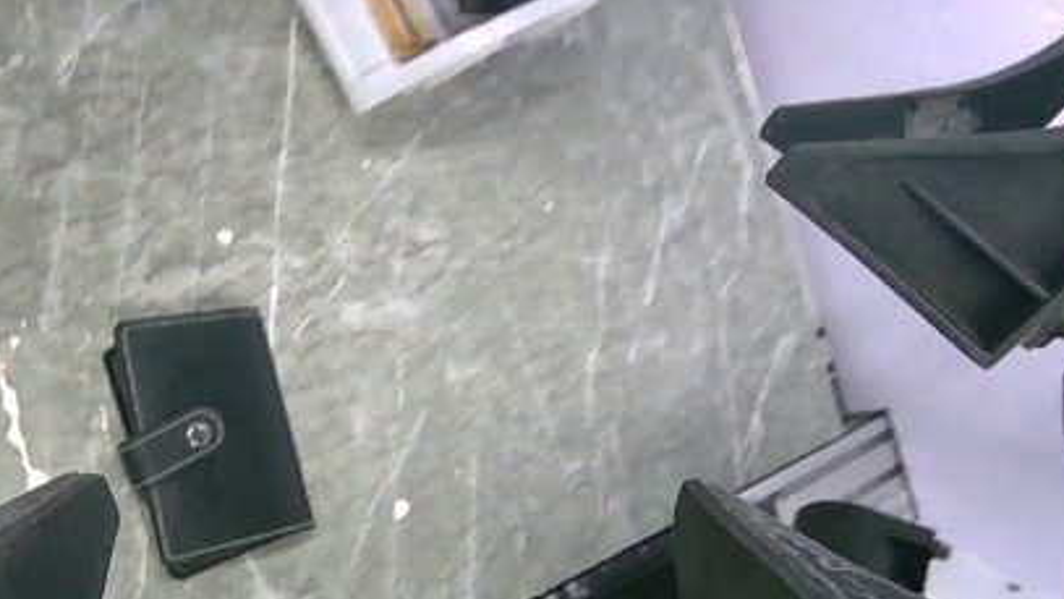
(1) Any idea how wide the card holder at [210, 453] is?
Solution: About 7.6 cm
(2) Tell me how far into the scene the card holder at [210, 453] sits, measured from the camera.
Solution: About 43.9 cm
